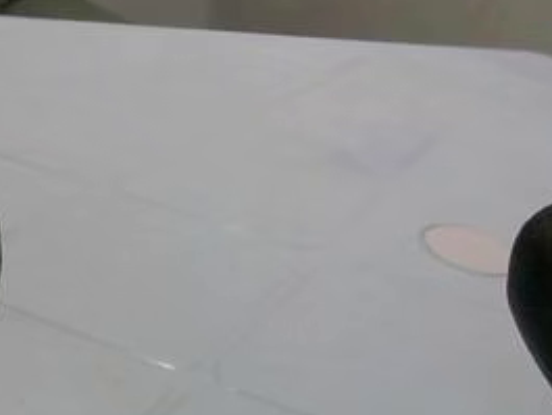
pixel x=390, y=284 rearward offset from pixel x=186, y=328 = 6.2 cm
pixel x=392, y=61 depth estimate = 81.7 cm
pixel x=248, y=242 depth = 40.6 cm
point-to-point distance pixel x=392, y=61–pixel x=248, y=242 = 45.7 cm
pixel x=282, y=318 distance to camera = 35.4 cm
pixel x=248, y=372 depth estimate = 31.7 cm
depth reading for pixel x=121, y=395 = 29.1 cm
